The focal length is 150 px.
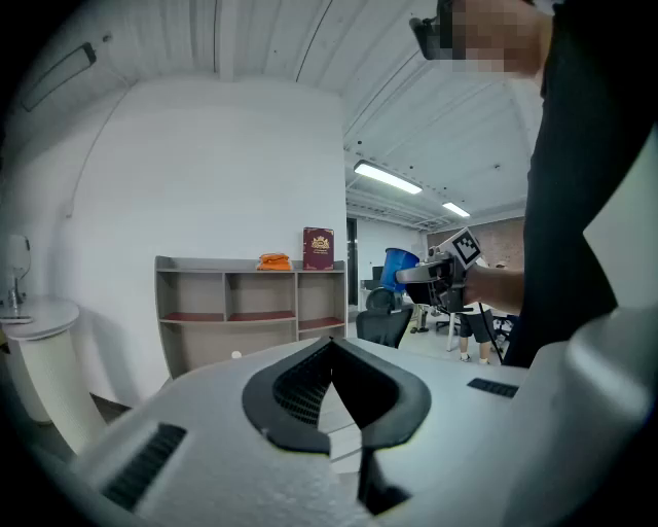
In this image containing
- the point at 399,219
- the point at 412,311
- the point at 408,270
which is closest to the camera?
the point at 408,270

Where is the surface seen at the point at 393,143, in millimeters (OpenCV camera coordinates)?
(845, -1573, 1688)

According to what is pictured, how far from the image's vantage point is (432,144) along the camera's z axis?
1.560 meters

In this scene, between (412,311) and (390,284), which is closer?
(390,284)

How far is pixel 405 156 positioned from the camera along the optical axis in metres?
1.918

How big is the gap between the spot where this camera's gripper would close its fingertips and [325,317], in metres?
0.795

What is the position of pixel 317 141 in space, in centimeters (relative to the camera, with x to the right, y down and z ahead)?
(-8.7, -83.8, 92.3)

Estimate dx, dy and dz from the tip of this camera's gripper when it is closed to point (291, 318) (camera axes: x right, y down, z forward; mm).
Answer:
(-179, 203, 553)

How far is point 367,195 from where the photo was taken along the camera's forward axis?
306.6 centimetres

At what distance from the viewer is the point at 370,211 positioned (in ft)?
12.659

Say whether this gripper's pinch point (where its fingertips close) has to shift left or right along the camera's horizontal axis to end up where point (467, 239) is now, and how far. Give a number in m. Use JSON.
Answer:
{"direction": "right", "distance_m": 0.258}

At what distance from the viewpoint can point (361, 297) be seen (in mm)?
3944

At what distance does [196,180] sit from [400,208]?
3846mm

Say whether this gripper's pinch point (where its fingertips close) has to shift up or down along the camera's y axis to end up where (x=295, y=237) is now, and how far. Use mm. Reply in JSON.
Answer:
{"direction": "up", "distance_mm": 186}

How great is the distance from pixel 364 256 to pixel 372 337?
3.042 m

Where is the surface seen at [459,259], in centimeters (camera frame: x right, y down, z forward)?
(23.7, -0.3, 23.7)

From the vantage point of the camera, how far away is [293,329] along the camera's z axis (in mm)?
710

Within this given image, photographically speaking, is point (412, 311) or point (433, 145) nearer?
point (412, 311)

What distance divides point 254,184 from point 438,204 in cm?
405.6

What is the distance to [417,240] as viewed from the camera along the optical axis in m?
4.840

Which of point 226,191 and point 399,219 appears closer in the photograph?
point 226,191

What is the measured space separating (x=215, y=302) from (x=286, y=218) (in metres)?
0.560

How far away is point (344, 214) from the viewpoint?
96.5cm

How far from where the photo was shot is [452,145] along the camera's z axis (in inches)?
57.90

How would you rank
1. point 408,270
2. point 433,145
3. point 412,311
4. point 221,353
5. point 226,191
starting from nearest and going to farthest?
1. point 408,270
2. point 221,353
3. point 226,191
4. point 412,311
5. point 433,145

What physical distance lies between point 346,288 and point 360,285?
3.290 meters

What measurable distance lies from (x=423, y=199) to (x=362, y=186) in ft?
4.985
